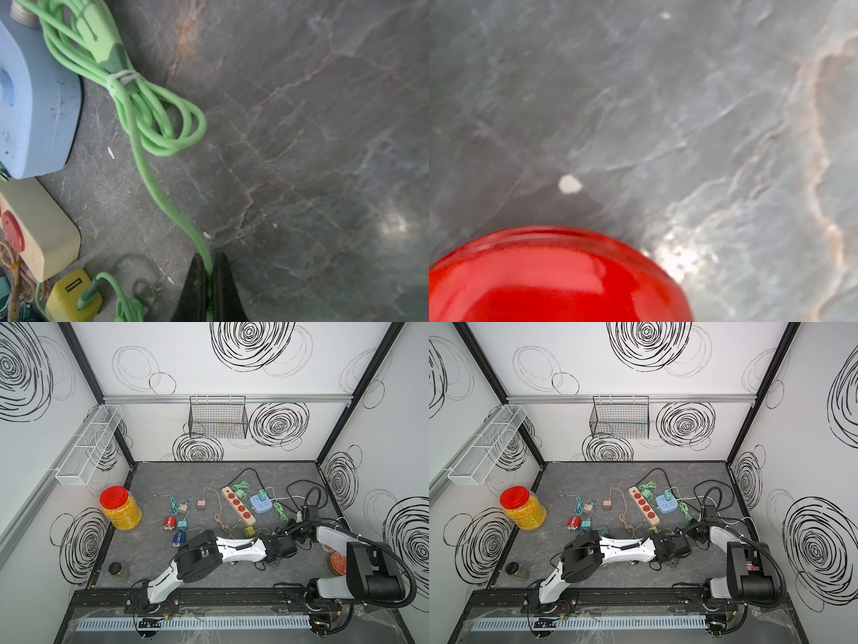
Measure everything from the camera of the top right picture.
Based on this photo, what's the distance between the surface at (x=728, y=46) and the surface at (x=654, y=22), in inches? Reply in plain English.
About 0.7in apart.
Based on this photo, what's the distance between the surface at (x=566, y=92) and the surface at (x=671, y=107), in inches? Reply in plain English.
About 0.9in apart.
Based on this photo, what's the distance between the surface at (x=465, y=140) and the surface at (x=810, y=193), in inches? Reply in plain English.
About 3.0in apart.
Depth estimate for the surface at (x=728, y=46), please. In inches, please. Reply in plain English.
About 4.0in from the camera.
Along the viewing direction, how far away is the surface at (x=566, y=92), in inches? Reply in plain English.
Around 3.7in.
